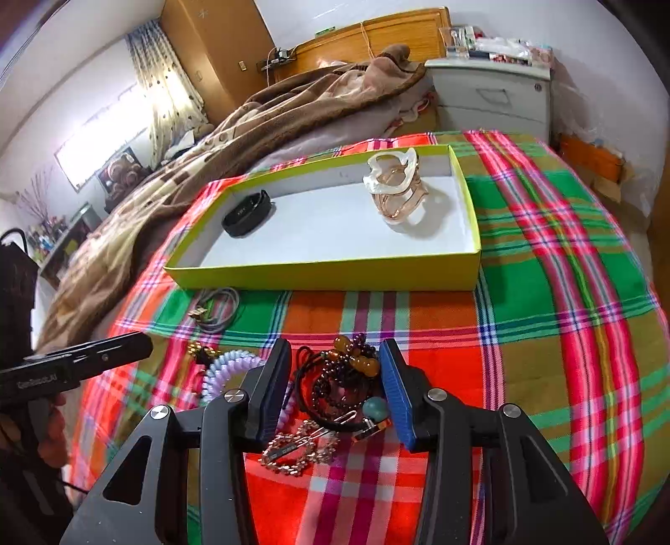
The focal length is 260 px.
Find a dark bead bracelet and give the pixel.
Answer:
[339, 385]

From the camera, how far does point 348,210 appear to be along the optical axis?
0.761 feet

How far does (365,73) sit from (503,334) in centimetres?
89.5

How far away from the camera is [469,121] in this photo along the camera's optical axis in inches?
24.43

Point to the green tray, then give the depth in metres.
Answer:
[318,274], 0.163 metres

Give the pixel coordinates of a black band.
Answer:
(247, 214)

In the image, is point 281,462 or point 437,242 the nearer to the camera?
point 281,462

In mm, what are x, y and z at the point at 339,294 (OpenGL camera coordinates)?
(4, -9, -175)

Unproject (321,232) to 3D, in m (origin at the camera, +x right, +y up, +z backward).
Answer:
(-0.010, 0.043, -0.223)

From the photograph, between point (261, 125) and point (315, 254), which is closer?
point (315, 254)

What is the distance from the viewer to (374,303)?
0.16 metres

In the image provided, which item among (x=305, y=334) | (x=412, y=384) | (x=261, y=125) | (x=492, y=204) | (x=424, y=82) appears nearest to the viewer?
(x=412, y=384)

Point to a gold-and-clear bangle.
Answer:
(396, 188)

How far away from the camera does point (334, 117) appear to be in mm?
527

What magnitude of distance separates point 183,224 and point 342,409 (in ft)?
1.28

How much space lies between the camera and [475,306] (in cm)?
13.7

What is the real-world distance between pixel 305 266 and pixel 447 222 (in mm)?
115

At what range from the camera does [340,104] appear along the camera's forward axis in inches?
21.91

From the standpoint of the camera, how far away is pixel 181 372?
174 mm

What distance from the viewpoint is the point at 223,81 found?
1350mm

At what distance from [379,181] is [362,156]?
7.3cm
